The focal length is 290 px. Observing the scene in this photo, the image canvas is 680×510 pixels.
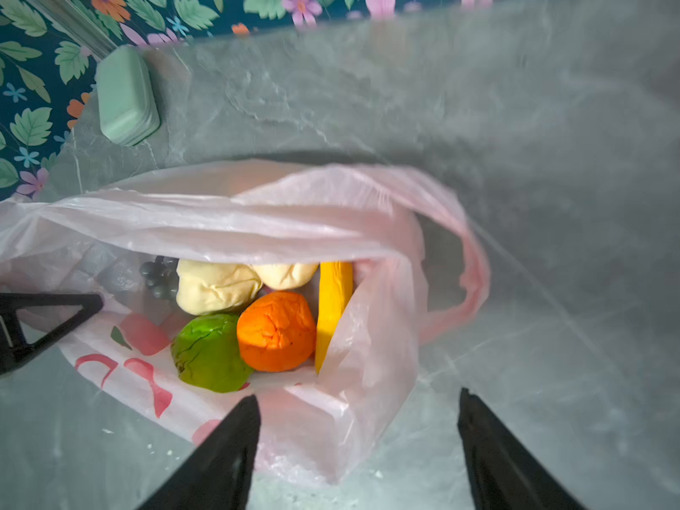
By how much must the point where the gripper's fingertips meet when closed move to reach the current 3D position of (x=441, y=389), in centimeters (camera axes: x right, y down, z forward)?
(7.9, 5.5, 13.8)

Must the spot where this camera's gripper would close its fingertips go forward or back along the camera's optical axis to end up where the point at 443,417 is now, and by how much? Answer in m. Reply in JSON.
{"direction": "forward", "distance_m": 0.132}

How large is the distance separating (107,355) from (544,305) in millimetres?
377

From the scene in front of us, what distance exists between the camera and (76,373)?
373 mm

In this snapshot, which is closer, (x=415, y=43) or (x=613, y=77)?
(x=613, y=77)

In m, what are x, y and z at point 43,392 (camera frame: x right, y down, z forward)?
(-0.366, 0.159, 0.382)

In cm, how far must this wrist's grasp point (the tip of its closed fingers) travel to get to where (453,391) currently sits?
17.0

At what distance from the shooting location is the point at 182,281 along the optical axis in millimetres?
278

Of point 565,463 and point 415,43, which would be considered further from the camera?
point 415,43

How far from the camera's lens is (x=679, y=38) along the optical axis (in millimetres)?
243

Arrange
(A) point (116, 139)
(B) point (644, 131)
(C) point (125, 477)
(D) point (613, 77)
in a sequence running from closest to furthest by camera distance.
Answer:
(B) point (644, 131) < (D) point (613, 77) < (C) point (125, 477) < (A) point (116, 139)

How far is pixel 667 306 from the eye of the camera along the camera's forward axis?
7.77 inches

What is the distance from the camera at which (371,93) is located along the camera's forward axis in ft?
1.130

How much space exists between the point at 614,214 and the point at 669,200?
40 mm

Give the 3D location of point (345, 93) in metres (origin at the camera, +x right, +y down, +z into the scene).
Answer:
(0.008, -0.193, 0.358)

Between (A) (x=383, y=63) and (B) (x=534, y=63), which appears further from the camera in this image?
(A) (x=383, y=63)

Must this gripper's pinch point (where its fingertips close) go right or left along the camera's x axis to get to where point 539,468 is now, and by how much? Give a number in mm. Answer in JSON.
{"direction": "right", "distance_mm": 37}

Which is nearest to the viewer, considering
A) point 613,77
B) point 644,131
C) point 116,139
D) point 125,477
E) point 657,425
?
point 657,425

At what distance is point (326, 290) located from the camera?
25.0 cm

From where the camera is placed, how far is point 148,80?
1.577ft

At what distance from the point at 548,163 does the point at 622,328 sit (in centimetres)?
14.1

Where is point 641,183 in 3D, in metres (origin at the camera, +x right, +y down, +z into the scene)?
(0.253, -0.057, 0.223)

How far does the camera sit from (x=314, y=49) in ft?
1.312

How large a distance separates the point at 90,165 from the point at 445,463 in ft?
2.085

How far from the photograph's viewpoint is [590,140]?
246mm

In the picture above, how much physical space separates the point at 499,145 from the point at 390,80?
153 millimetres

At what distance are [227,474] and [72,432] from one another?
0.415 metres
